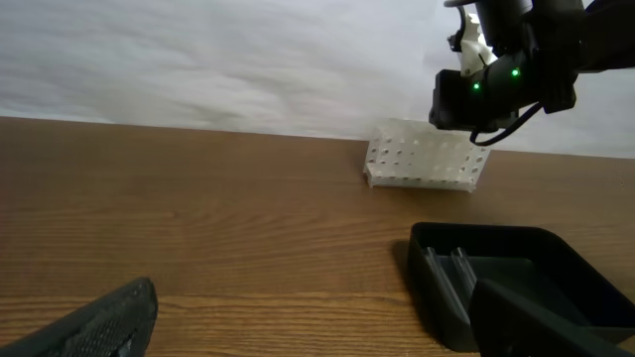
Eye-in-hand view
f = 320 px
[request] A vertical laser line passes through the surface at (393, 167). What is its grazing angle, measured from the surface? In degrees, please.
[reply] 0
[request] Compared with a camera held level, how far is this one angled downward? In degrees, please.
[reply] 30
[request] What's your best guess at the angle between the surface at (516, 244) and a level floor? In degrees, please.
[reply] 82
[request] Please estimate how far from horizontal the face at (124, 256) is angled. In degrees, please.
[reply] 0
